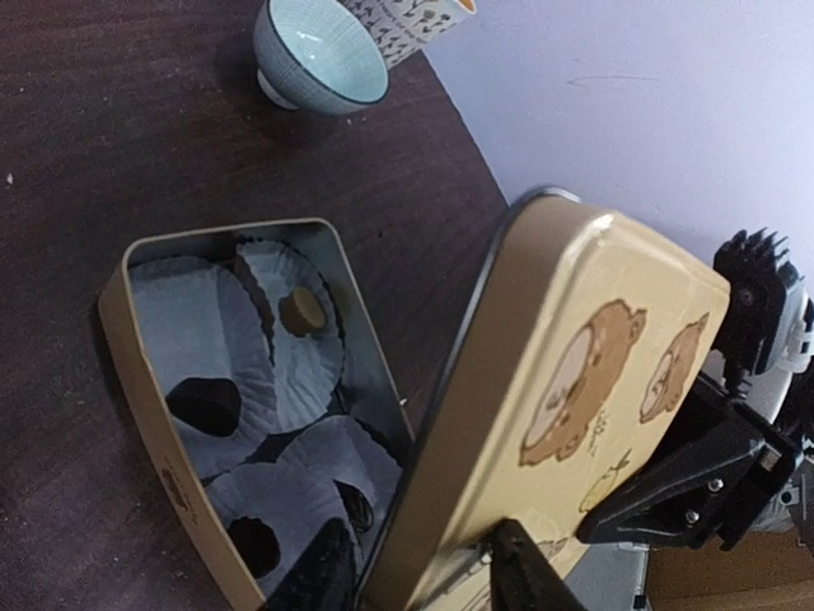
Cropping away the upper part of the picture bit by bit, which of the patterned mug or the lid is the last to remain? -> the lid
If a tool must reach the lid from the side not facing the patterned mug, is that right or left, from the camera's view? -> right
First claim: the lid is closer to the camera than the patterned mug. Second claim: the patterned mug is closer to the camera than the lid. Which should be accepted, the second claim or the first claim? -> the first claim
A graduated filter darkens the photo progressively toward its bottom edge. Which of the patterned mug or the lid gets darkened more? -> the lid
Which side of the lid is the midpoint between the patterned mug and the lid, right or left? -> left
A helper must lay a rope straight from the camera to one object. Which requires the longest rope, the patterned mug or the lid? -> the patterned mug
